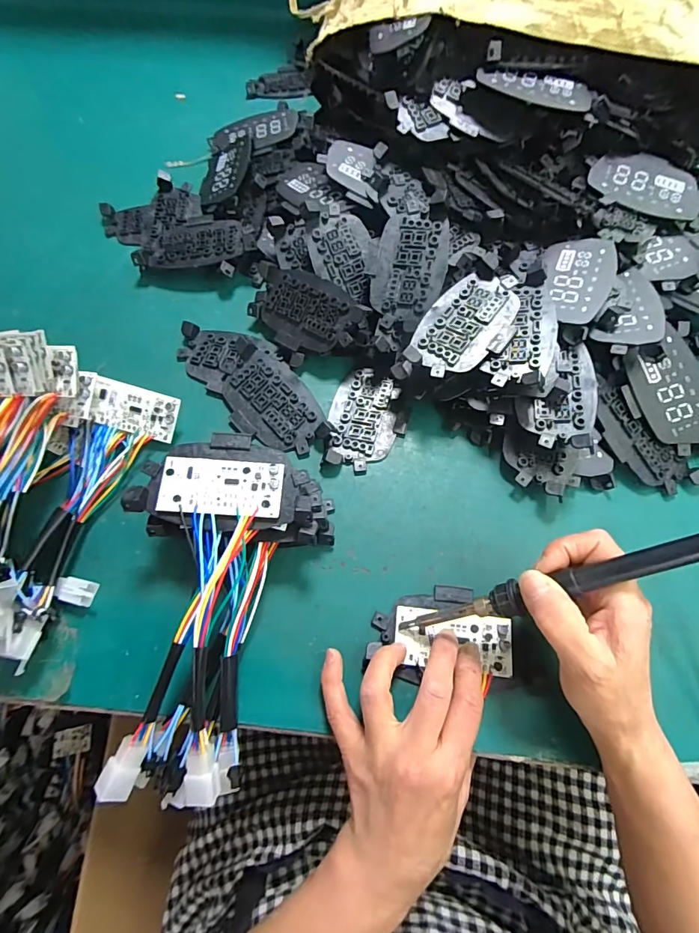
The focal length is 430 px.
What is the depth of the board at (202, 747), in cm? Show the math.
Endpoints: (221, 458), (162, 807)
Actual size ≈ 23.3 cm
Apparent size = √((221 − 162)² + (807 − 458)²) = 354 px
Distance = focal length × actual size / apparent size = 430 × 23.3 / 354 = 28.3 cm
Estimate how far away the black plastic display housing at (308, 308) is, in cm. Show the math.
Endpoints: (258, 291), (367, 327)
Actual size ≈ 10.5 cm
Apparent size = √((367 − 258)² + (327 − 291)²) = 115 px
Distance = focal length × actual size / apparent size = 430 × 10.5 / 115 = 39.3 cm
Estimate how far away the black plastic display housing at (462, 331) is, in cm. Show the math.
Endpoints: (504, 280), (430, 372)
Actual size ≈ 9.6 cm
Apparent size = √((504 − 430)² + (372 − 280)²) = 118 px
Distance = focal length × actual size / apparent size = 430 × 9.6 / 118 = 35.0 cm
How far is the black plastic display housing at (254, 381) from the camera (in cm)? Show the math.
Endpoints: (185, 321), (304, 457)
Actual size ≈ 16.2 cm
Apparent size = √((304 − 185)² + (457 − 321)²) = 181 px
Distance = focal length × actual size / apparent size = 430 × 16.2 / 181 = 38.5 cm
